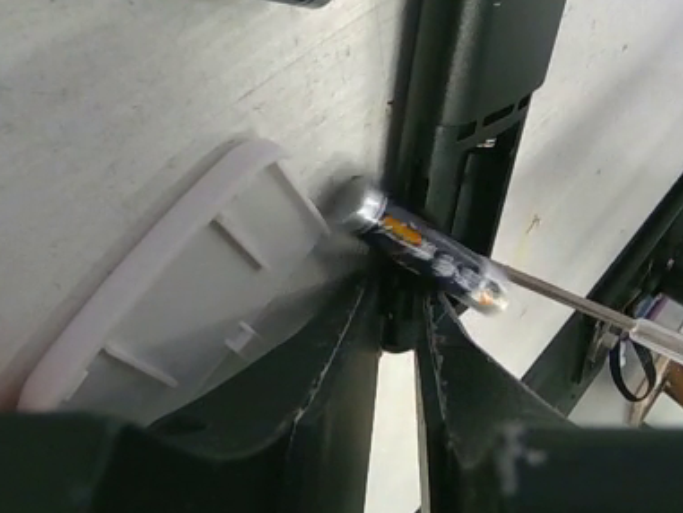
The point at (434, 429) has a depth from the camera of 7.5 centimetres.
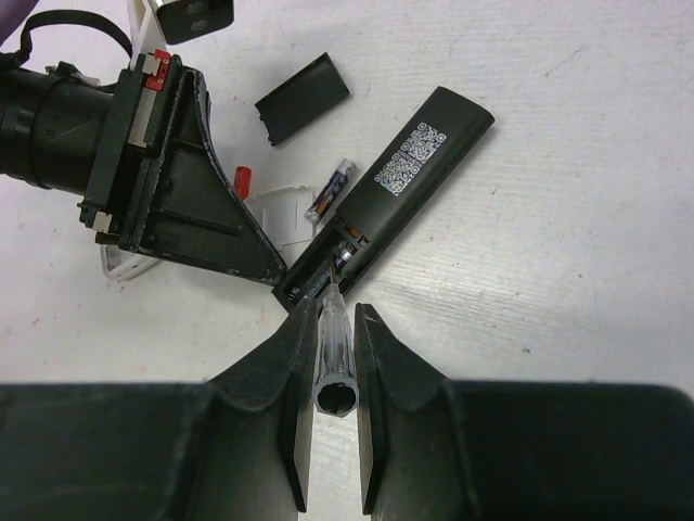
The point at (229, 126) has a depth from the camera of 30.9 centimetres.
